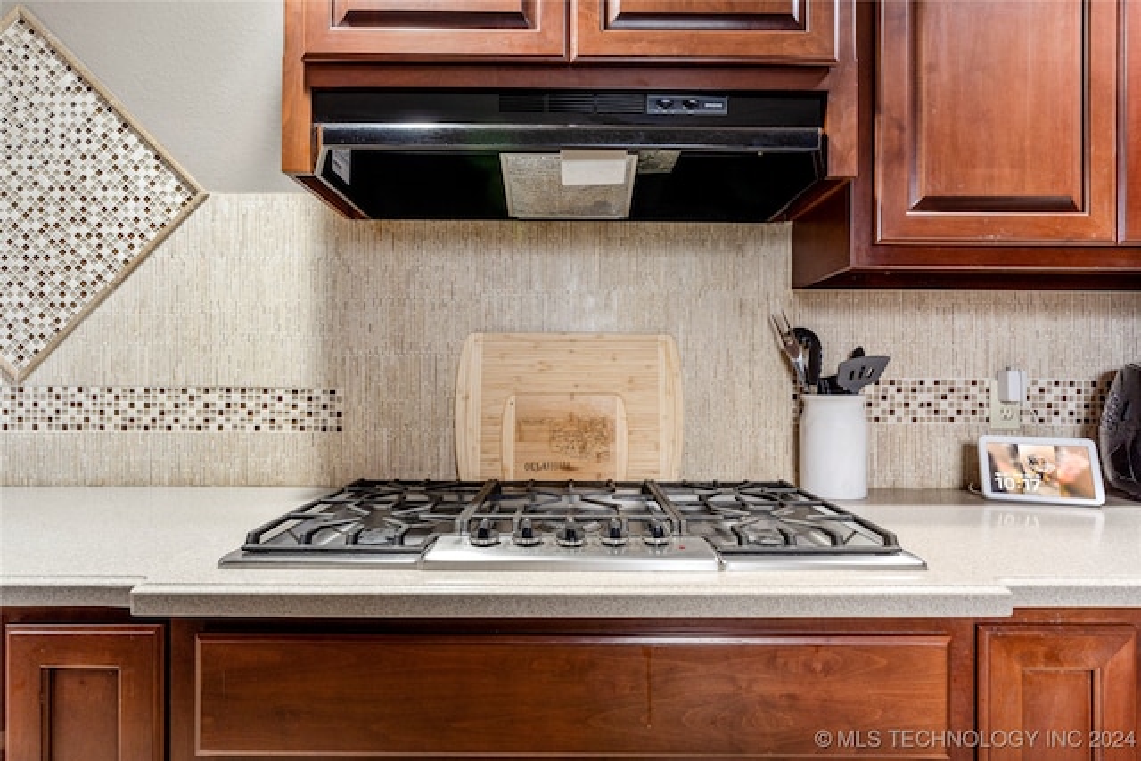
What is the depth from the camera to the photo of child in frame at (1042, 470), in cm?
146.8
